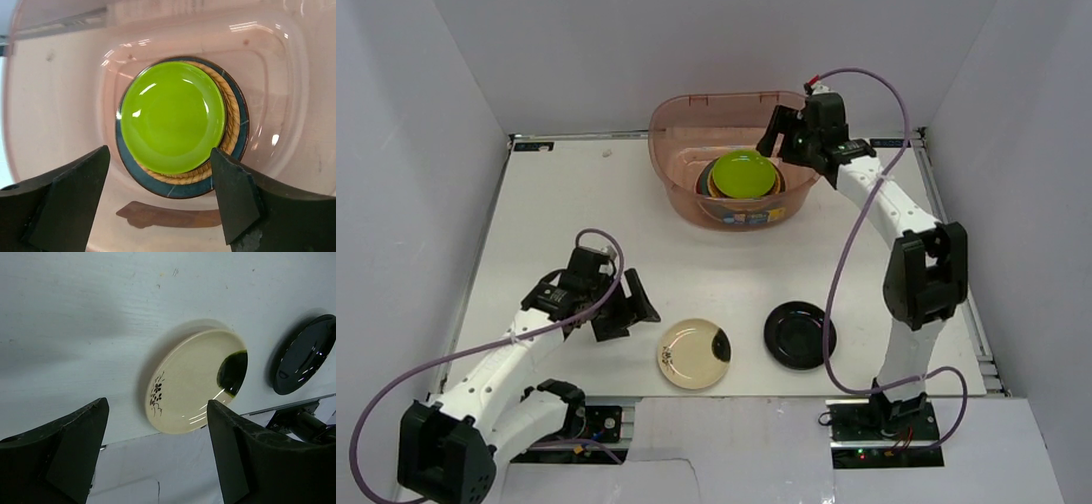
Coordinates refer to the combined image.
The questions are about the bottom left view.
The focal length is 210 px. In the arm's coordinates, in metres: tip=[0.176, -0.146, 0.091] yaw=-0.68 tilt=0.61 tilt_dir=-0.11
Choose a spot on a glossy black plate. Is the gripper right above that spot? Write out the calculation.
Glossy black plate: pixel (303, 354)
Spot straight below the gripper: (120, 360)
Error right in the picture ≈ 0.333 m
Error up in the picture ≈ -0.067 m (measured in the arm's xy plane; from this camera angle, the point appears above the landing spot)
Picture right, in the arm's axes = (cos(yaw), sin(yaw)) = (cos(-0.68), sin(-0.68)) = (0.778, -0.629)
Picture up, in the arm's axes = (-sin(yaw), cos(yaw)) = (0.629, 0.778)
Move = error right × picture right + error up × picture up = 0.333 × (0.778, -0.629) + (-0.067) × (0.629, 0.778) = (0.217, -0.262) m
Target = tip + move = (0.176, -0.146) + (0.217, -0.262) = (0.393, -0.408) m
Length of the move = √(0.217² + (-0.262)²) = 0.340 m
Lined up (within 0.02 m)? 0.340 ≥ 0.02, so no
